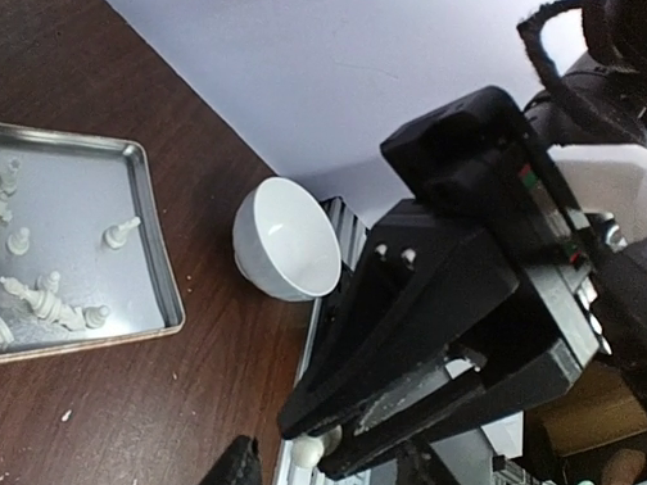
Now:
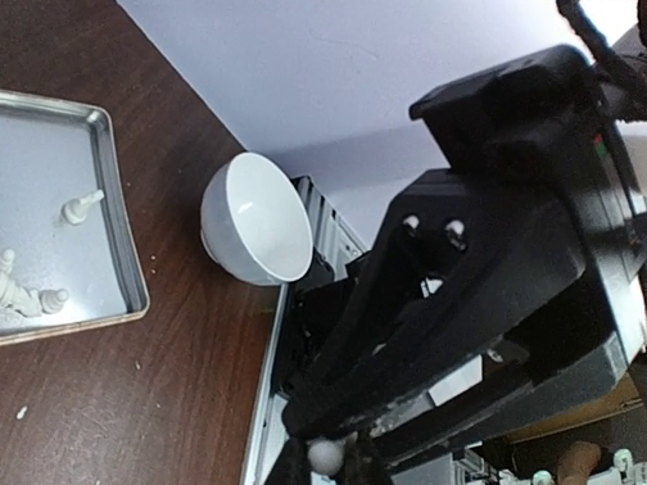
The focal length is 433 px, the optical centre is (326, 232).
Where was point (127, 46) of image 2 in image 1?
[158, 83]
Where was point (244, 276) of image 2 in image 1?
[274, 293]
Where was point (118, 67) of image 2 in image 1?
[150, 103]
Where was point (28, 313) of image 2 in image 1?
[73, 328]
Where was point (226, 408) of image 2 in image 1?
[259, 417]
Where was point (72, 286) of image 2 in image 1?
[113, 304]
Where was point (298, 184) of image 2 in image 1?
[330, 204]
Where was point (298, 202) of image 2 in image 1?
[326, 222]
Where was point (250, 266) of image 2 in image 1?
[279, 283]
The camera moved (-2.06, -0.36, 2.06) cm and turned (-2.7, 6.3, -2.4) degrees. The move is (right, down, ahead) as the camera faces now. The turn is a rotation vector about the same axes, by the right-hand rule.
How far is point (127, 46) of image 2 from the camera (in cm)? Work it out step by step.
Same point in image 1: (158, 83)
Lens distortion: too large to triangulate
Depth by eye ≈ 37.0 cm
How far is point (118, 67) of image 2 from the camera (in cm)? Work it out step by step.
Same point in image 1: (150, 103)
Lens distortion: too large to triangulate
Depth by eye ≈ 35.1 cm
